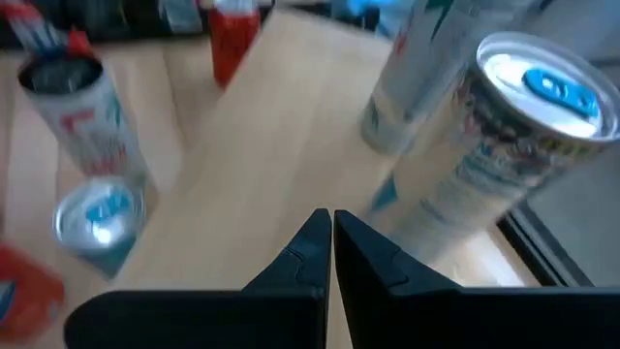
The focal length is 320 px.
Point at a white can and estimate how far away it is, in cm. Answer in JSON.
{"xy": [65, 81], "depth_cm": 22.9}
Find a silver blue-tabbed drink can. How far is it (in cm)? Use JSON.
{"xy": [524, 121], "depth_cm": 9.9}
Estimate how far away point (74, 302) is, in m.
0.28
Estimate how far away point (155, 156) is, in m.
0.38
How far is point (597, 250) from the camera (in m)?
1.46
